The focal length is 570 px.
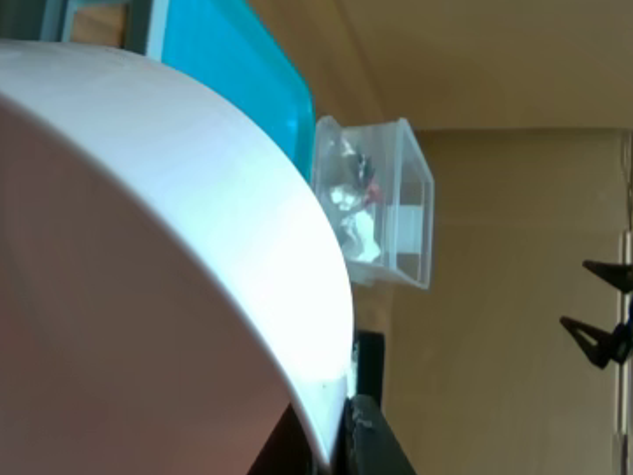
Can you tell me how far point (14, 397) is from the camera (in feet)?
0.47

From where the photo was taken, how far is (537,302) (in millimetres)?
1130

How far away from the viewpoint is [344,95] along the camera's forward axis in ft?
2.62

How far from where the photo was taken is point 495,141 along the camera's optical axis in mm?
1197

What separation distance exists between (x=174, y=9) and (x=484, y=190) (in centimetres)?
92.6

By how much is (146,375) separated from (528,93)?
0.97 m

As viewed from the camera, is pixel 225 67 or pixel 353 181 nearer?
pixel 225 67

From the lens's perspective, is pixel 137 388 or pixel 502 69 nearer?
pixel 137 388

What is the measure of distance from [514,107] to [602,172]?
0.25m

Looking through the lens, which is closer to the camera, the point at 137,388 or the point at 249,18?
the point at 137,388

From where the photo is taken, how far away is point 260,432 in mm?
131

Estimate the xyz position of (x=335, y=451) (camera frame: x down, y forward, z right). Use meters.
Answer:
(0.029, 0.077, 0.003)

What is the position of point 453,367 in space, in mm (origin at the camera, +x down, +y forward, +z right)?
(265, 1168, 281)

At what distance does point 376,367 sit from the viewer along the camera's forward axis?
3.013 feet

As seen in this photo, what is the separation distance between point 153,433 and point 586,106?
1039 millimetres

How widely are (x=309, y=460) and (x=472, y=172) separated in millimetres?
1193

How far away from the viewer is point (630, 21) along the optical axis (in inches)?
28.70

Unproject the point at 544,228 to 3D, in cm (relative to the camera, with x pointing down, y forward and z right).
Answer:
(-1.8, 114.3, 46.3)

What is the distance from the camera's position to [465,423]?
3.759ft

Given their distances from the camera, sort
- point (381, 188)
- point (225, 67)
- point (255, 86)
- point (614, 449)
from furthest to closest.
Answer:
point (614, 449), point (381, 188), point (255, 86), point (225, 67)

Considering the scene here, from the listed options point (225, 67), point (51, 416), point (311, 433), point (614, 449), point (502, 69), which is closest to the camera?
point (311, 433)

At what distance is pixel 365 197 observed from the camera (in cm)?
74.4

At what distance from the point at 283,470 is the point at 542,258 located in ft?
3.82
